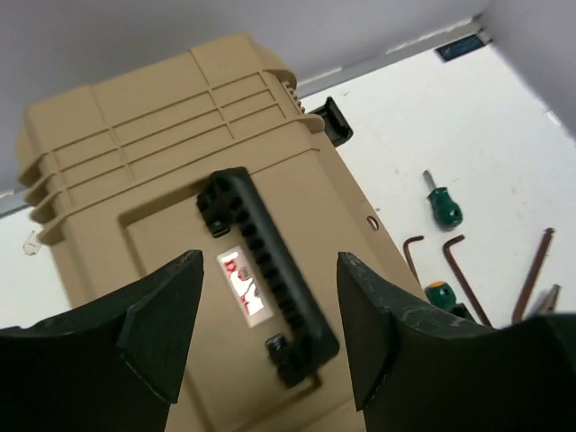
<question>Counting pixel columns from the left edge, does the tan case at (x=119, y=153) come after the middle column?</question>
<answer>no</answer>
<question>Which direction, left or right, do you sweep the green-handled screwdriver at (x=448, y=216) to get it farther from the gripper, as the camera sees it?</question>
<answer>right</answer>
